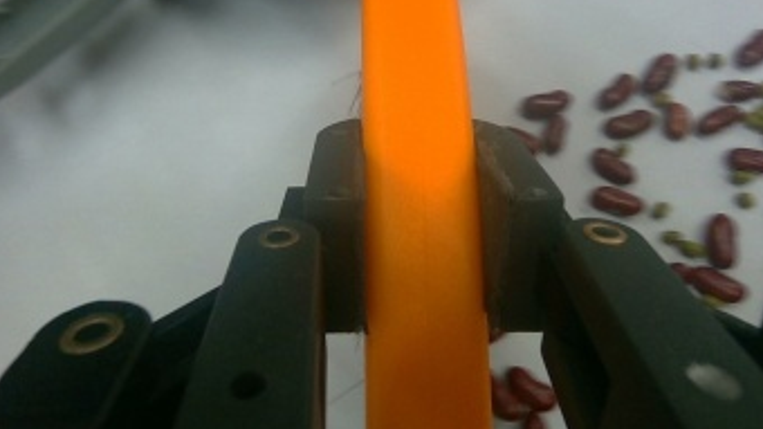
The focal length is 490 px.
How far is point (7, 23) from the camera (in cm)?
17.6
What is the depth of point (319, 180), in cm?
8.3
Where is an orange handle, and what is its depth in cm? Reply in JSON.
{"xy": [427, 351], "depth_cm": 8.2}
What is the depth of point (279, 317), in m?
0.057
